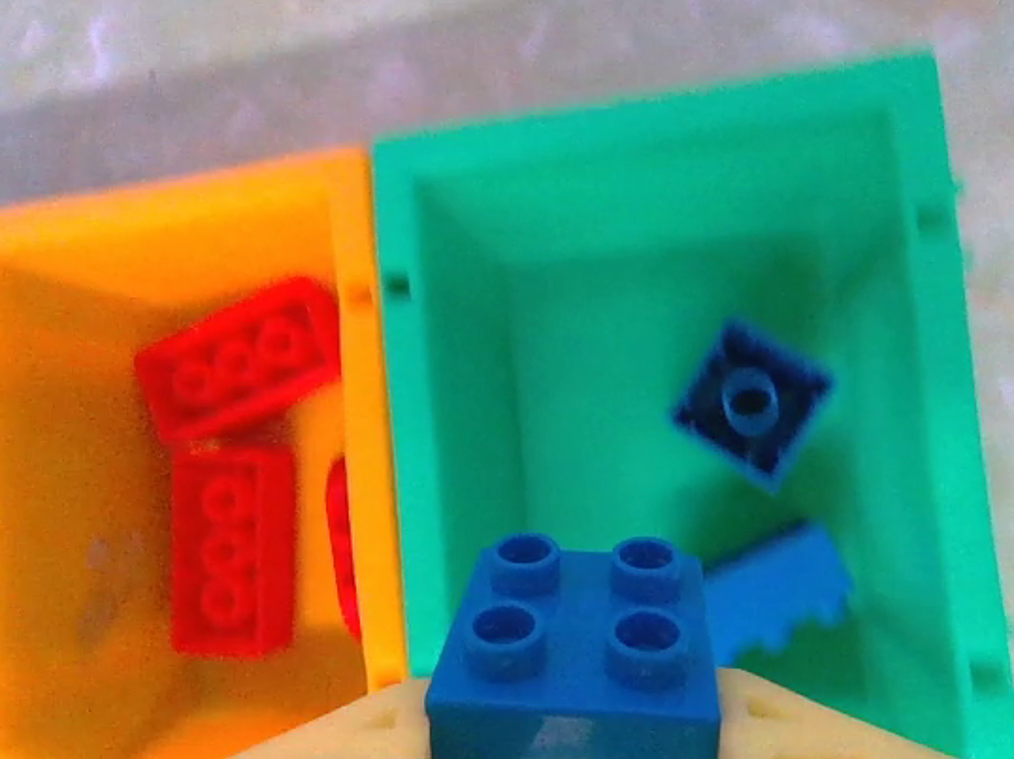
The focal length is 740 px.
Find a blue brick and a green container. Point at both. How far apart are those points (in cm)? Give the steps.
Blue brick: pixel (575, 695), depth ≈ 7.6 cm
Green container: pixel (572, 253), depth ≈ 23.0 cm
Offset across the image ≈ 8.3 cm
Depth offset = 23.0 − 7.6 = 15.4 cm
Straight-line distance = √(offset across the image² + depth offset²) = √(8.3² + 15.4²) = 17.5 cm
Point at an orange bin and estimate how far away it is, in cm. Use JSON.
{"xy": [81, 709], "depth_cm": 20.6}
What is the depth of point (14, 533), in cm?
19.1
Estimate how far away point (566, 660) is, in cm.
8.2
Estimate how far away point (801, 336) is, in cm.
21.9
